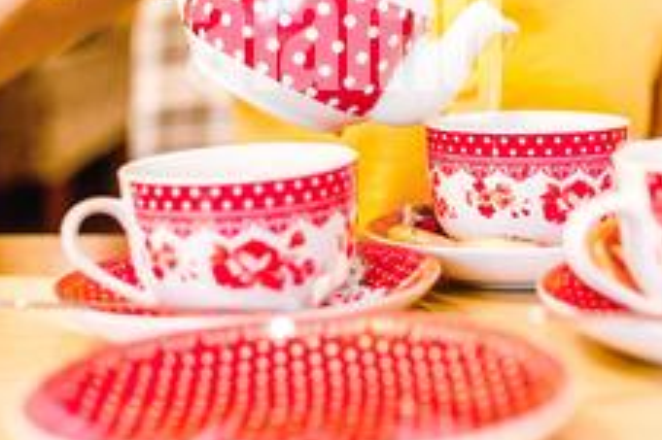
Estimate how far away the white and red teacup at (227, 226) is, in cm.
72.8
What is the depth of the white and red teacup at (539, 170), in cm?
87.0
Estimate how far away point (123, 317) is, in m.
0.787
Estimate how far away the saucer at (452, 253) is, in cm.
86.7
